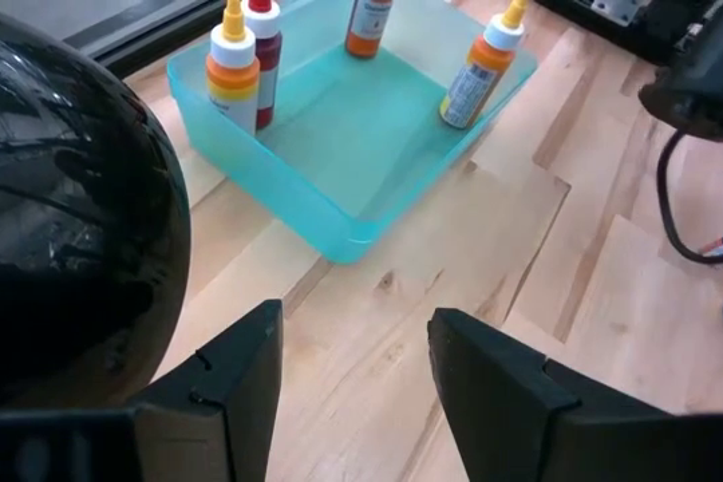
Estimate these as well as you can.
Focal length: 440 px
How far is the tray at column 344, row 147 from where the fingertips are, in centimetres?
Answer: 27.5 cm
